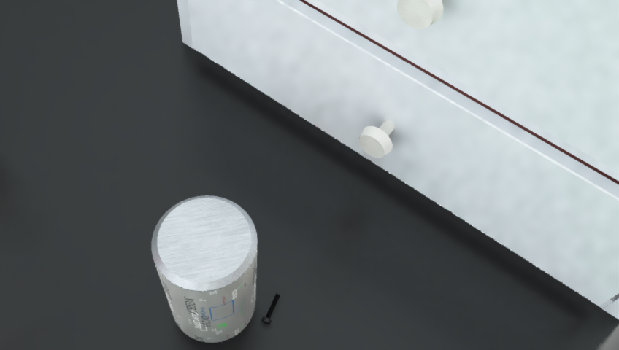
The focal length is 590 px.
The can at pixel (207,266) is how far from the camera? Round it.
36 centimetres
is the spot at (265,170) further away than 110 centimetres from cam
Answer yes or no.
no
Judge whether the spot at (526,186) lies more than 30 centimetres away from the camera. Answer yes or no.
yes
